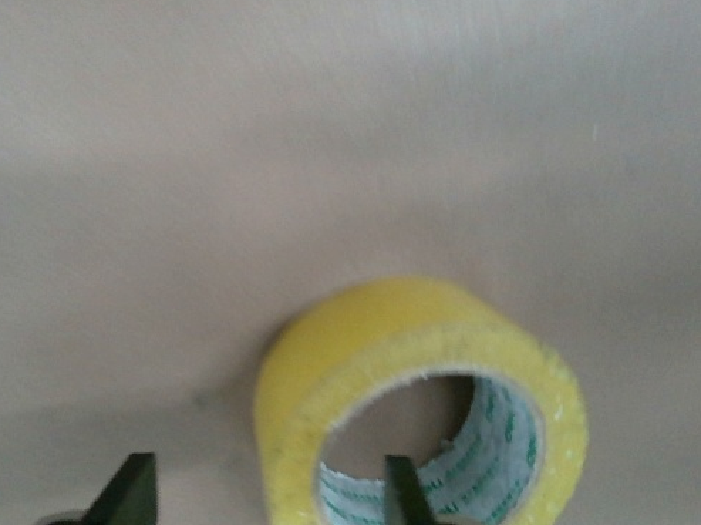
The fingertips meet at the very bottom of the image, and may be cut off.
Prompt: Which gripper-frame move puts the fingers right at the tape at 413,329?
Response: Right by 4.3 cm, then up by 5.1 cm, then forward by 0.6 cm

